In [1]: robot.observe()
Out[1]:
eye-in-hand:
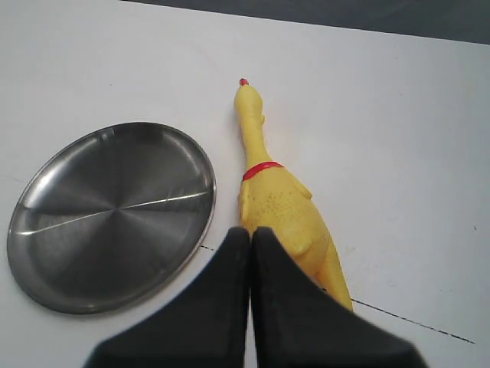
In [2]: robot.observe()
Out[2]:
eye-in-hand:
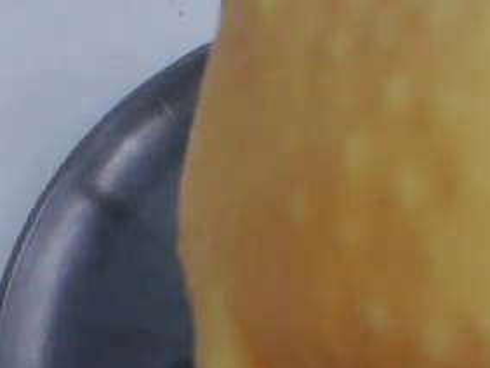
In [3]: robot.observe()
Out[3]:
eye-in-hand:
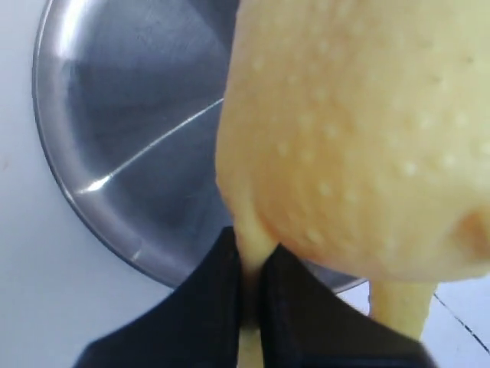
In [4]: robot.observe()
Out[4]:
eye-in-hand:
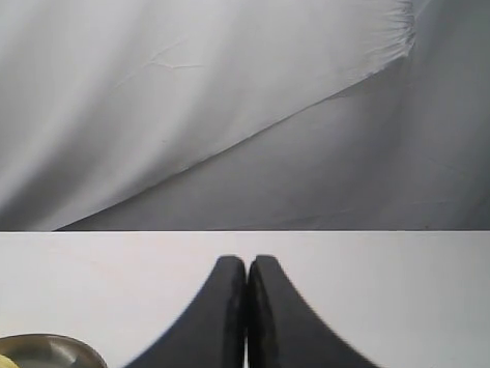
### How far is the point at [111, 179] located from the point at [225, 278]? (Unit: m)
The distance of the point at [111, 179] from the point at [225, 278] is about 1.058m.

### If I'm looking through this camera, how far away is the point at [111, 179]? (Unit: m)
The depth of the point at [111, 179] is 1.120m.

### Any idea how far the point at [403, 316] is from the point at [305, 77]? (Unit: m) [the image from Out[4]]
The estimated distance from the point at [305, 77] to the point at [403, 316] is 0.524m.

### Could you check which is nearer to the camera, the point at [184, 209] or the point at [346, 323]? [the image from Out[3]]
Comparing the point at [184, 209] and the point at [346, 323], the smaller distance from the camera belongs to the point at [346, 323].

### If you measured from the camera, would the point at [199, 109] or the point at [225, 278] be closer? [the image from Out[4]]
Of the point at [199, 109] and the point at [225, 278], the camera is closer to the point at [225, 278].

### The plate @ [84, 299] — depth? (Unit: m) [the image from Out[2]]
Seen from the camera, the plate @ [84, 299] lies at a depth of 0.294m.

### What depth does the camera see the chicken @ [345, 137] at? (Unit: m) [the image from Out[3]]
As far as I can tell, the chicken @ [345, 137] is 0.072m from the camera.

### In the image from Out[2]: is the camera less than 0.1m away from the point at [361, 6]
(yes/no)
Yes

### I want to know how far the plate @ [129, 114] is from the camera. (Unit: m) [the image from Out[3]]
Seen from the camera, the plate @ [129, 114] lies at a depth of 0.237m.

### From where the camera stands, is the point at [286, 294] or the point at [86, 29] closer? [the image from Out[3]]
Between the point at [286, 294] and the point at [86, 29], the one closer to the camera is the point at [286, 294].

